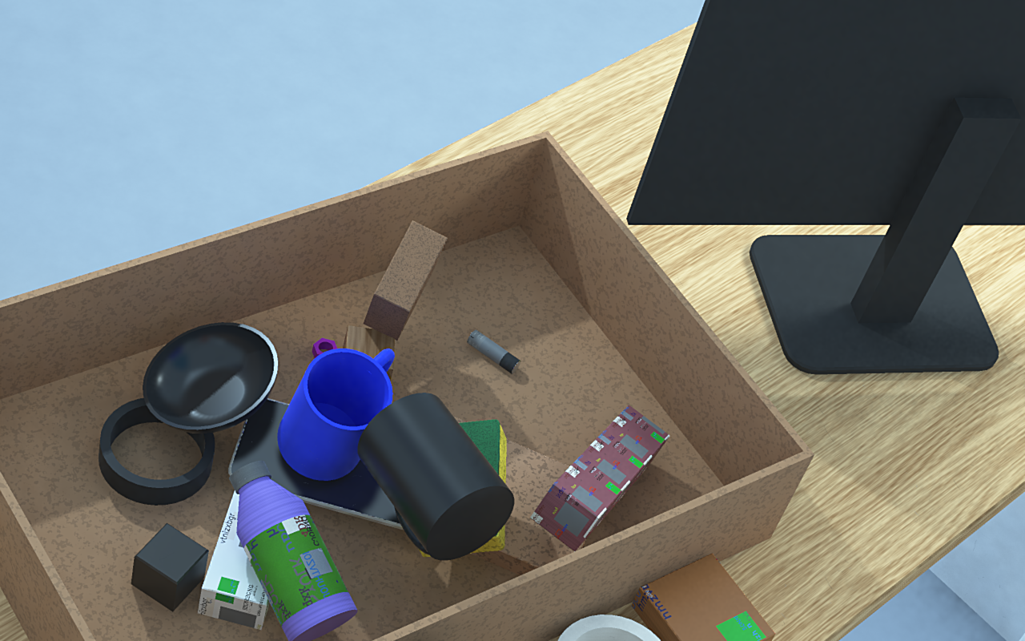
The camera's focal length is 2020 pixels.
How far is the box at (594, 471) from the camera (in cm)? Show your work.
Physical size ≈ 4.6 cm
Endpoints: (578, 458), (622, 495)
Size in pixels = √((622 − 578)² + (495 − 458)²) = 57 px
Distance from the camera = focal length × physical size ÷ size in pixels = 2020 × 4.6 ÷ 57 = 163.0 cm
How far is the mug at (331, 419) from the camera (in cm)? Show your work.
Physical size ≈ 11.2 cm
Endpoints: (304, 475), (364, 354)
Size in pixels = √((364 − 304)² + (475 − 354)²) = 135 px
Distance from the camera = focal length × physical size ÷ size in pixels = 2020 × 11.2 ÷ 135 = 167.6 cm
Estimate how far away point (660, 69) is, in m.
2.113
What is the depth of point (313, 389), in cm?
163.3
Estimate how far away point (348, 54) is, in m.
3.034
